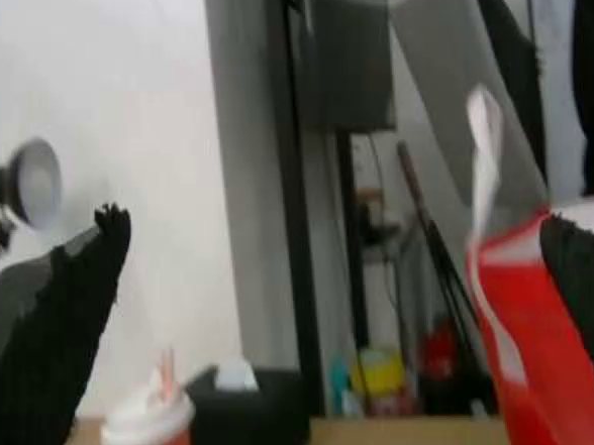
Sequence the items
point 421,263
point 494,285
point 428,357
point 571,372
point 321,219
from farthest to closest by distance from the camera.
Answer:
point 421,263 > point 428,357 > point 321,219 > point 494,285 > point 571,372

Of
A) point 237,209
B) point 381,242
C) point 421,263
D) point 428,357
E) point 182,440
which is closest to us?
point 182,440

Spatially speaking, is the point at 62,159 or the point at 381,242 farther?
the point at 381,242

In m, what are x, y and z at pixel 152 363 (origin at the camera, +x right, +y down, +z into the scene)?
(-0.309, 0.226, 1.039)

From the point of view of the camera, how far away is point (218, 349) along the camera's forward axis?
985 millimetres

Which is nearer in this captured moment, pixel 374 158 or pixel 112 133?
pixel 112 133

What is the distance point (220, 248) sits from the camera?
96.7cm

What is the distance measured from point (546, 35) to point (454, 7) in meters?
1.374

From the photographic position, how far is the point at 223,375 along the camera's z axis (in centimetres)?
85.3

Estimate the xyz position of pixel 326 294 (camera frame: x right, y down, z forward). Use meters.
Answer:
(0.080, 0.144, 1.311)

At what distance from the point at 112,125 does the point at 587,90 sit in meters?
1.026

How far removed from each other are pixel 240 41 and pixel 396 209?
218.7 centimetres

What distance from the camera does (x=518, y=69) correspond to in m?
1.764

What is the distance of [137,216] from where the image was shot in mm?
1020

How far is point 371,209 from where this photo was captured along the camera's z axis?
241.7cm

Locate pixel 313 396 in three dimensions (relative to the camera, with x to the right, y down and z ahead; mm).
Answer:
(37, 286, 1073)

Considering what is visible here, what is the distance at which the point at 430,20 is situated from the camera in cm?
178.2

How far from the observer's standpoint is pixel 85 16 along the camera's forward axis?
1017 mm

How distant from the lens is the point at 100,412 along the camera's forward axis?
3.574 ft

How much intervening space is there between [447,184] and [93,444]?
2.679 metres

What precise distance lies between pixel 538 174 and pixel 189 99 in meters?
1.368

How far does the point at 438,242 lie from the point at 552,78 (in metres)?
0.932
